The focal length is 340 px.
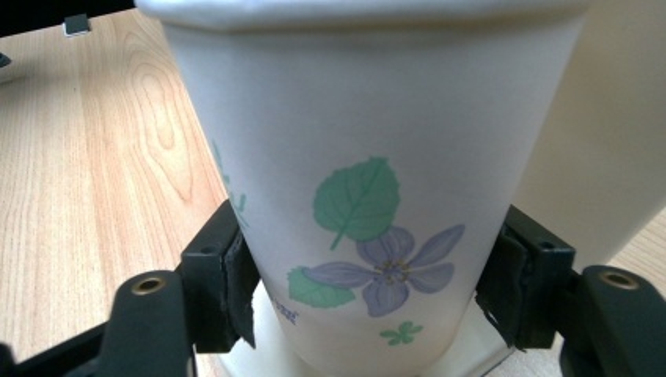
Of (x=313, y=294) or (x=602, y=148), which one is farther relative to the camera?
(x=602, y=148)

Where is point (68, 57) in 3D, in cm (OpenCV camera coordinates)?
(-22.8, -11.3, 29.2)

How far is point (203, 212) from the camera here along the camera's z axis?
16.4cm

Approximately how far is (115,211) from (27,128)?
11.8cm

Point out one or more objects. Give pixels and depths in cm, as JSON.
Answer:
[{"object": "lowest paper cup", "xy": [369, 157], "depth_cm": 4.4}]

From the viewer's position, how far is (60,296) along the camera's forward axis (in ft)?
0.449

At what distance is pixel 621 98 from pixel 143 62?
1.019 ft

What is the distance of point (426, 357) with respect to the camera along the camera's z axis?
0.081 meters

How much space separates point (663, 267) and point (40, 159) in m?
0.312

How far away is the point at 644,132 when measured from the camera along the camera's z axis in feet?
0.242

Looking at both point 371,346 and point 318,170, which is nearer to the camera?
point 318,170

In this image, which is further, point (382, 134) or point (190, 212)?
point (190, 212)

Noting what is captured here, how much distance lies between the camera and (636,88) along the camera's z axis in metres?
0.063

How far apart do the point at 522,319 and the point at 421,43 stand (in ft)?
0.212

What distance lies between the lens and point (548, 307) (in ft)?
0.231

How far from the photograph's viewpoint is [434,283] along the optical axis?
0.063 metres

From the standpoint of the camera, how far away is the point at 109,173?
18.7 centimetres

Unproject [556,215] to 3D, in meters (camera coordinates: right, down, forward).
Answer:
(0.057, 0.007, 0.087)
